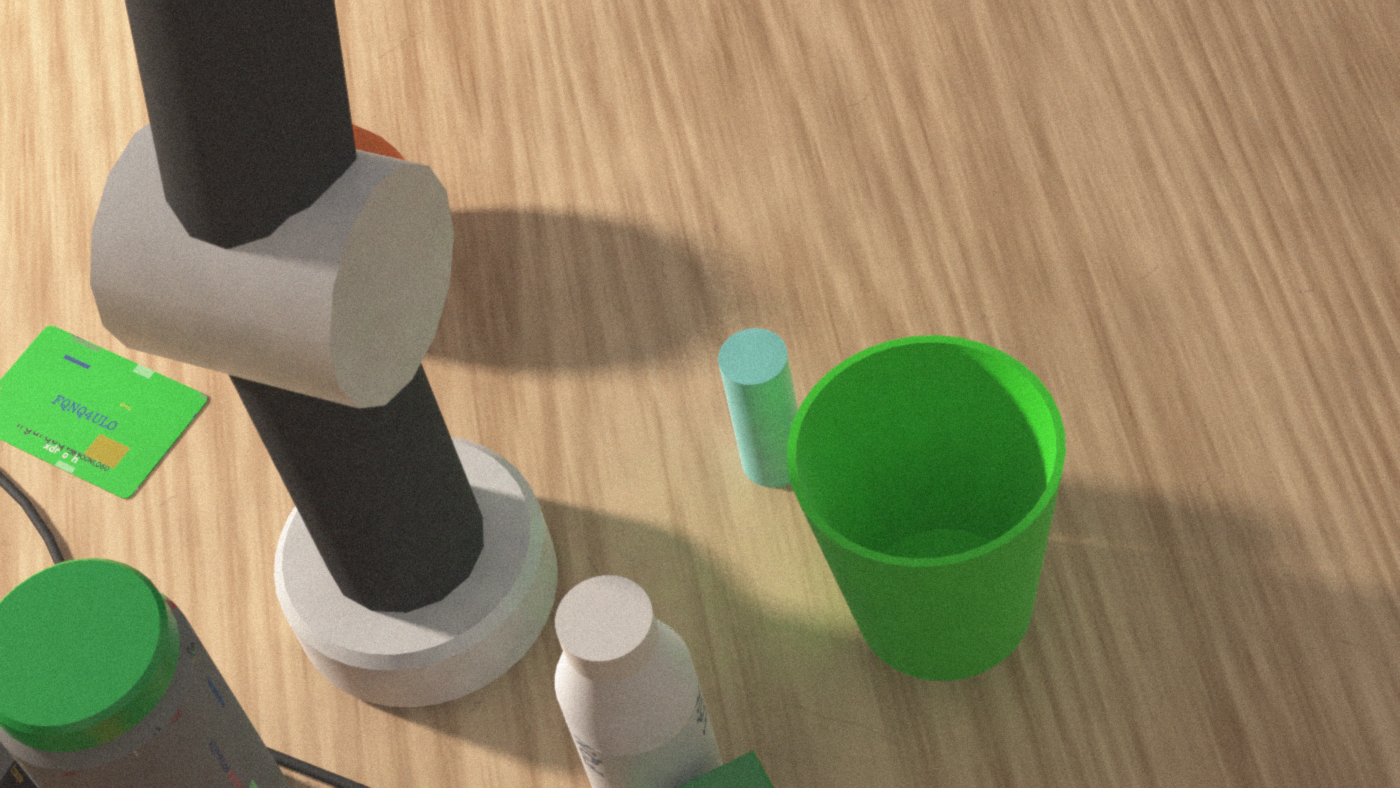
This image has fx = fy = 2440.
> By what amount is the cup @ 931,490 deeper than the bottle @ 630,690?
4.5 inches
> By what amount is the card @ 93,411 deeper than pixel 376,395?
9.4 inches
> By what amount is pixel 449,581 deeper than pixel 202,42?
7.6 inches
